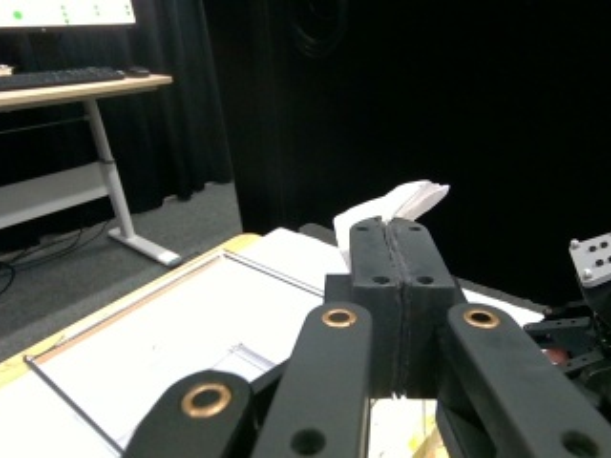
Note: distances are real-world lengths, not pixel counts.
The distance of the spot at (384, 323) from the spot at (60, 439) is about 359 mm.
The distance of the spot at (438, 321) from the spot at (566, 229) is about 1093 mm.
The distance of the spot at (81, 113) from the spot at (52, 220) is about 502 mm.
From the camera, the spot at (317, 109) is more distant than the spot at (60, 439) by 1112 mm.
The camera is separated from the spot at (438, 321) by 80 mm.
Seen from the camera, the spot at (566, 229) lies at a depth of 976 mm.
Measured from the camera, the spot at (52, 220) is 1967 mm away.
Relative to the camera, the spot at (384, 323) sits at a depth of 81 mm.
